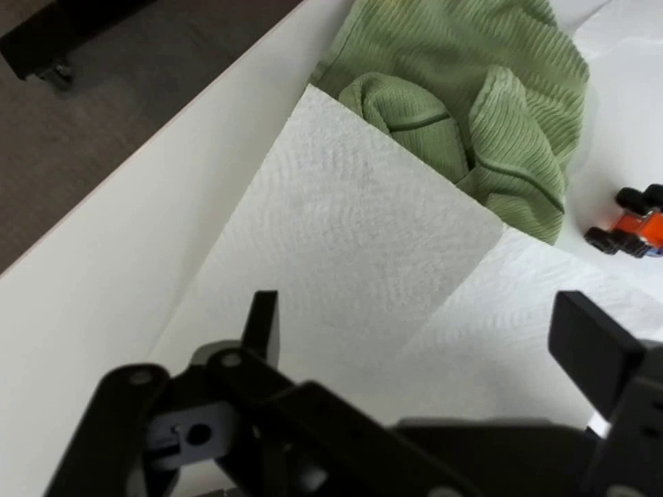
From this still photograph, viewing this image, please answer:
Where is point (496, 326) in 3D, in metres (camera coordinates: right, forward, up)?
(0.117, 0.361, -0.055)

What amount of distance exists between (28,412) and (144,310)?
128mm

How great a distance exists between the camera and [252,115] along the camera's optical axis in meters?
0.374

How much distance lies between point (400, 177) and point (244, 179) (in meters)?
0.130

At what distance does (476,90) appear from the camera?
357mm

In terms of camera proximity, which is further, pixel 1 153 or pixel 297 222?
pixel 1 153

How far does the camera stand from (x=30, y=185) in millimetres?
1178

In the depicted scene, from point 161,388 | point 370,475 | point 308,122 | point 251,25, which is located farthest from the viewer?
point 251,25

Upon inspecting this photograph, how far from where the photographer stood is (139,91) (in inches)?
45.73

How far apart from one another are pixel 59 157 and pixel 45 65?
23.6 centimetres

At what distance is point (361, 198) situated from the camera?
333 millimetres

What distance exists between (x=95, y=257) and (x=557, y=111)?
0.354m

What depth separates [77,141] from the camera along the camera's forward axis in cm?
117.1

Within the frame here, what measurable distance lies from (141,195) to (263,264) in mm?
105

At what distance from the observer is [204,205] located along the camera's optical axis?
0.385 m

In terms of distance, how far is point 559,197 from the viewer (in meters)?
0.344

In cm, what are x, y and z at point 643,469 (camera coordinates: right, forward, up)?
(4.6, 7.5, -3.2)

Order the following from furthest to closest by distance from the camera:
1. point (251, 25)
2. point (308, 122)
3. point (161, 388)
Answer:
point (251, 25) → point (308, 122) → point (161, 388)

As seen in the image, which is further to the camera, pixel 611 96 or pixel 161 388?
pixel 611 96

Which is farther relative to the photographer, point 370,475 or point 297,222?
point 297,222

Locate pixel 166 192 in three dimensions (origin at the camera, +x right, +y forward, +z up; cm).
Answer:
(-12.4, 38.0, 4.2)

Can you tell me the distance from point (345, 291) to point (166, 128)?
0.178 meters

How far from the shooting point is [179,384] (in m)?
0.114
